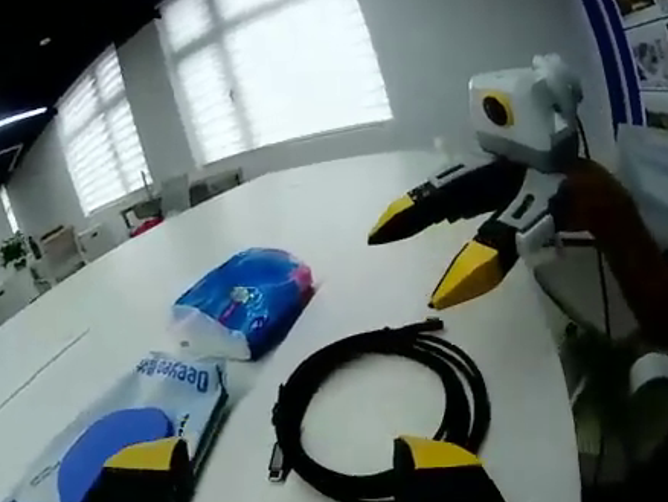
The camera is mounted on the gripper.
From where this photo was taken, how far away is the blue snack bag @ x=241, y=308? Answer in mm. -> Roughly 286 mm.
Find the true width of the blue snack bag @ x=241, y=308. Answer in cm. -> Roughly 9.1 cm.
